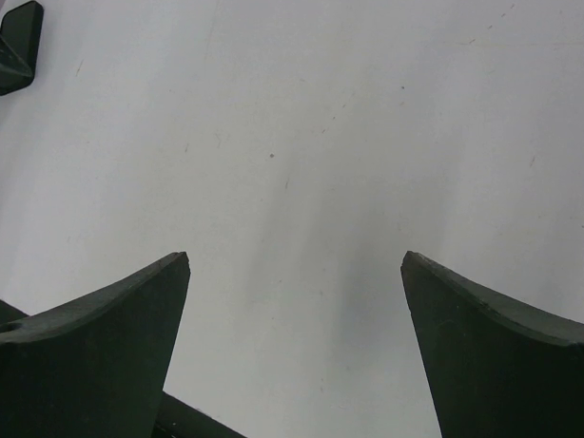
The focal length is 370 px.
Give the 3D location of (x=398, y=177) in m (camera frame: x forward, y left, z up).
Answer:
(0.327, -0.094, 0.037)

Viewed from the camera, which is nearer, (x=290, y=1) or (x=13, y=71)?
(x=290, y=1)

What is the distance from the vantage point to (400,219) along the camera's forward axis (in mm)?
317

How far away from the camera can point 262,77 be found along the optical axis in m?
0.40

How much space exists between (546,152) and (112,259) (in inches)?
16.89

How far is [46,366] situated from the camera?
6.8 centimetres

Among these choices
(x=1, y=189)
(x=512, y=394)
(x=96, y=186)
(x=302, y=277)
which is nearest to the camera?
(x=512, y=394)

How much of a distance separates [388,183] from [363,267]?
7.7 cm

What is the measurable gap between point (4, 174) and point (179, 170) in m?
0.29

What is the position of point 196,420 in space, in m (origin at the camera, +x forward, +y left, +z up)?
(0.334, 0.086, -0.182)

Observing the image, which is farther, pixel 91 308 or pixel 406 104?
pixel 406 104

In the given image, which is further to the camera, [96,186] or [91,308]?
[96,186]

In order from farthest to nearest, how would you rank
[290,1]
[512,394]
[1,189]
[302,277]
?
[1,189]
[290,1]
[302,277]
[512,394]

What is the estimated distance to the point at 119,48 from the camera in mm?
495

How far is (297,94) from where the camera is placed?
38.3 centimetres

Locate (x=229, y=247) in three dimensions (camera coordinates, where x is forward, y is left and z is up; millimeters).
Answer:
(365, 61, -28)

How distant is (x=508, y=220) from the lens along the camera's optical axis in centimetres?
28.8

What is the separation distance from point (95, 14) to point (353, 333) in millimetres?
559

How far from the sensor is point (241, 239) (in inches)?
14.28

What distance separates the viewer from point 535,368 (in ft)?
0.22

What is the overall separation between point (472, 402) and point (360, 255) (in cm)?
23.1

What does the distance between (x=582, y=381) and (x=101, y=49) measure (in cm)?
60.2

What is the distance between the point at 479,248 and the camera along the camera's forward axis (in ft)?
0.95
